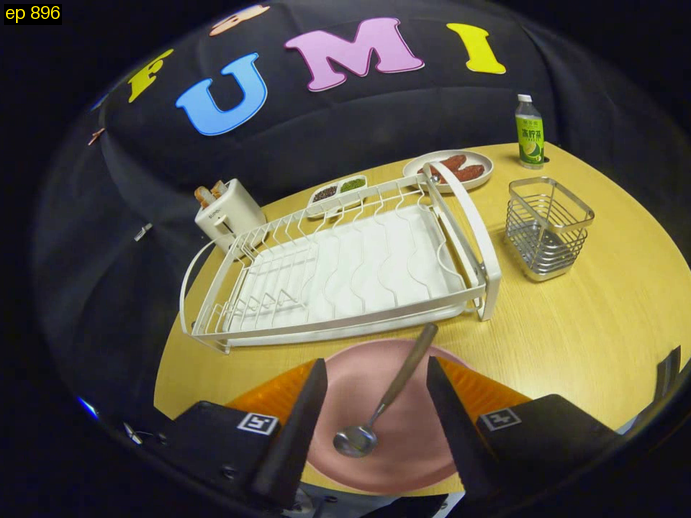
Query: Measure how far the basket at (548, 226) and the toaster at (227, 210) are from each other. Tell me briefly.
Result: Around 22.1 inches.
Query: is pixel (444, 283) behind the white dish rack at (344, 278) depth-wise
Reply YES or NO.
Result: NO
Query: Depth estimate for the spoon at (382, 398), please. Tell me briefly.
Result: 7.6 inches or so.
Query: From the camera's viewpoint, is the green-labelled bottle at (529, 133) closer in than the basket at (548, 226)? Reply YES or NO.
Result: NO
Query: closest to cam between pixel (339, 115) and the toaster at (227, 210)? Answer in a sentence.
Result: It's the toaster at (227, 210).
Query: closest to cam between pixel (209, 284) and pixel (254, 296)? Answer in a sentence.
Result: Pixel (254, 296) is the nearer one.
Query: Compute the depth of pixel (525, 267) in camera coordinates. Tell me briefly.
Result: 8.8 inches or so.
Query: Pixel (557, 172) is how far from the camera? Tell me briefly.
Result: 12.6 inches from the camera.
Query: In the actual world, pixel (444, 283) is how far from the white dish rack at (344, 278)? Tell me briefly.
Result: ~5.7 inches
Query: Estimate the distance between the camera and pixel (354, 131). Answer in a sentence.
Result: The camera is 24.5 inches from pixel (354, 131).
